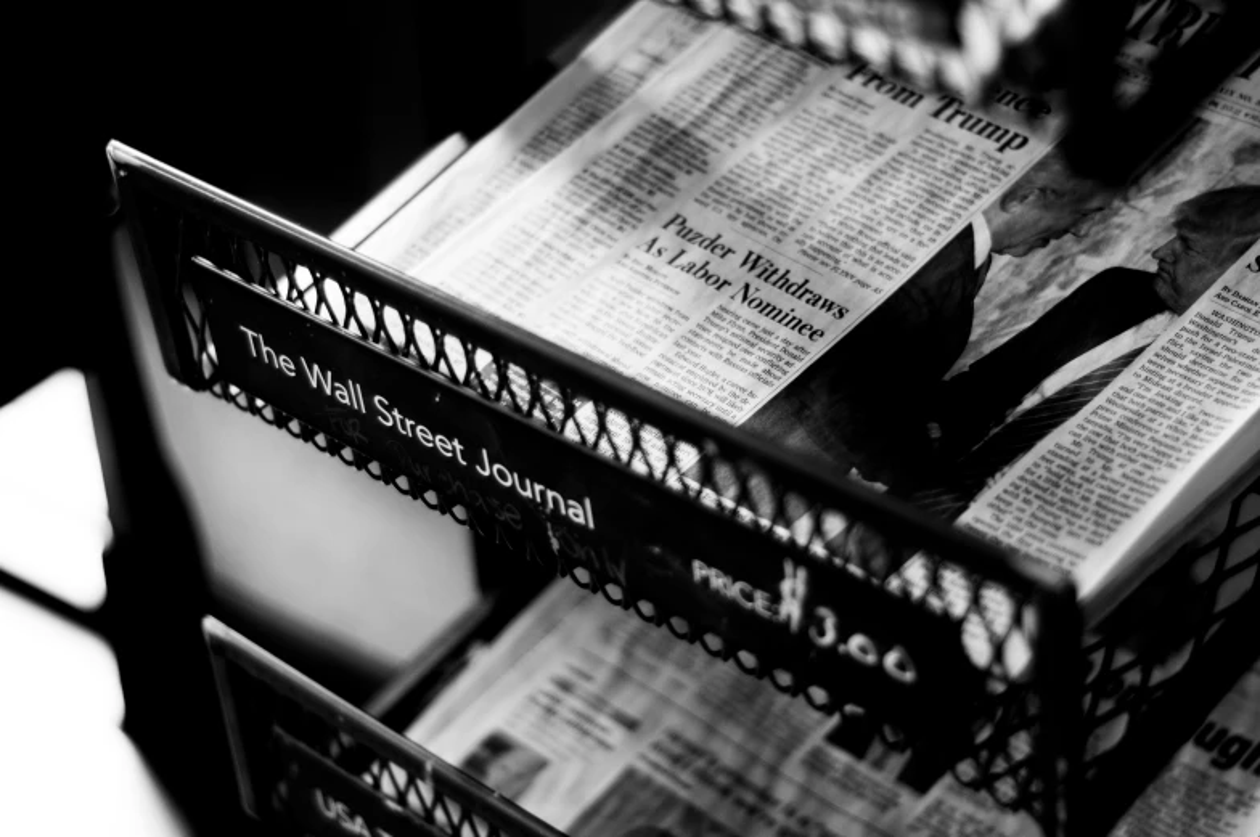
| the rack label plate near (601,518) overall length | 11 inches |
